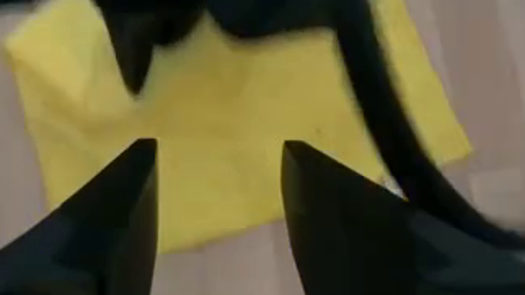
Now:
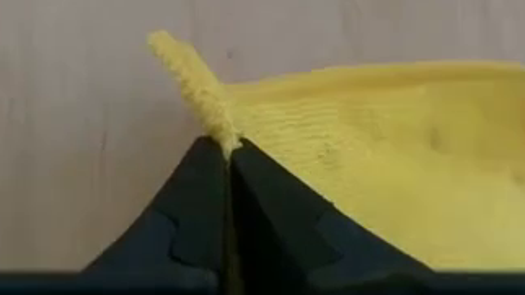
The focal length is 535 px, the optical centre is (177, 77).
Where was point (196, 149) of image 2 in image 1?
on the gripper
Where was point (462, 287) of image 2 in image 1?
on the gripper
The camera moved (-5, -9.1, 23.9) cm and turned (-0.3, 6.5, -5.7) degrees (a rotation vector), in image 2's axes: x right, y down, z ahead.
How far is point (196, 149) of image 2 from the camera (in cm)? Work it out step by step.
Match in image 1: it moves with the camera, so can't triangulate
Depth by eye ≈ 10.0 cm
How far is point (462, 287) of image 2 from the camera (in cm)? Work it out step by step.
Match in image 1: it moves with the camera, so can't triangulate
Depth by eye ≈ 3.5 cm
